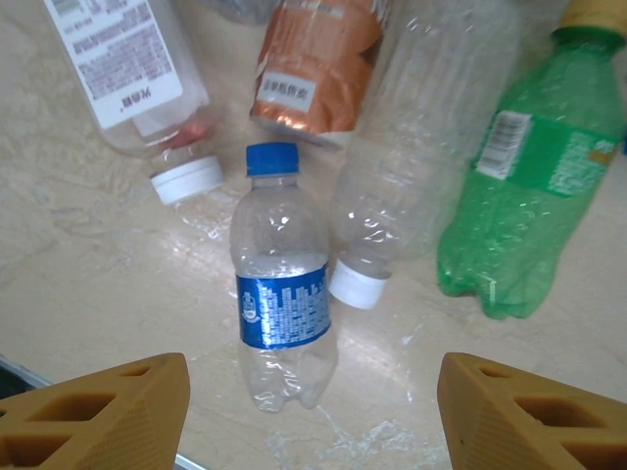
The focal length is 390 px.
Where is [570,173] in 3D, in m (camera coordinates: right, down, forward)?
(0.117, -0.026, 0.172)

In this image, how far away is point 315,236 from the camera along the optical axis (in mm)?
221

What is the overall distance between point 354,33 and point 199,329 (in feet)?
0.712

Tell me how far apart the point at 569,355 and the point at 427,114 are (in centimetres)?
19.7

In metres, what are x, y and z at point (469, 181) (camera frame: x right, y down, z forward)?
(0.082, -0.026, 0.199)

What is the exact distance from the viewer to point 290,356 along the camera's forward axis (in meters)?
0.215

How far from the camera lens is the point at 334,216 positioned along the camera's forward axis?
0.211 metres

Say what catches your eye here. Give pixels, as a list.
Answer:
- clear white-capped bottle [411, 176]

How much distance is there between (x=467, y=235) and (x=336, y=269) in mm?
72

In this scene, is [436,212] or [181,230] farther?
[181,230]

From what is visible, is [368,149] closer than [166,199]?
Yes

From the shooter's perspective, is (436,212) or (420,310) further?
(420,310)

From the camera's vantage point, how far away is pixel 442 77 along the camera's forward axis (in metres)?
0.173

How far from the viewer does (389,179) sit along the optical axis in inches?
7.36

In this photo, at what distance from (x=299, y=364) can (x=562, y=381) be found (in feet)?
0.604

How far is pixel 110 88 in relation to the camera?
0.205 m

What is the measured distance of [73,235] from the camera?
0.273 metres

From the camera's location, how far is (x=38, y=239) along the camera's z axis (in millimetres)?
277
